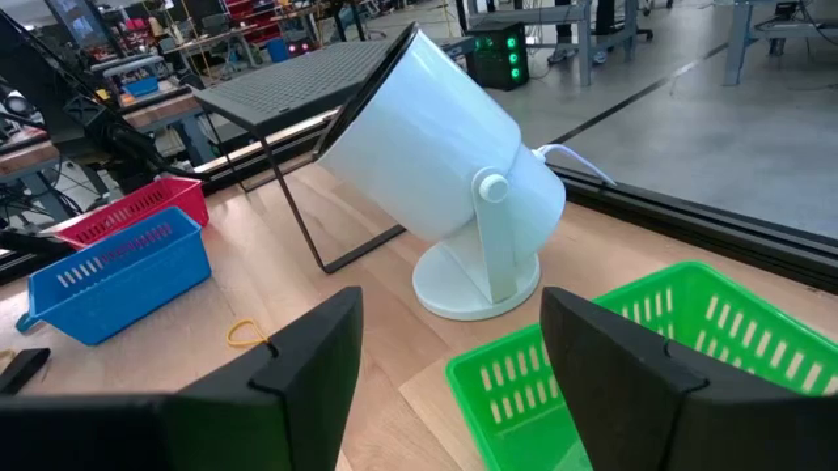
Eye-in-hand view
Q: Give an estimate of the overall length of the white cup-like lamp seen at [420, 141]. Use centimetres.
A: 19.6
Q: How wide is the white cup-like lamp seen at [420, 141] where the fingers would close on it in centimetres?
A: 9.5
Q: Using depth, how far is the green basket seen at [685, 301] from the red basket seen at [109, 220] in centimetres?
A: 65.7
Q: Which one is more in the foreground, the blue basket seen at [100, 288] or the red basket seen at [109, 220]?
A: blue basket
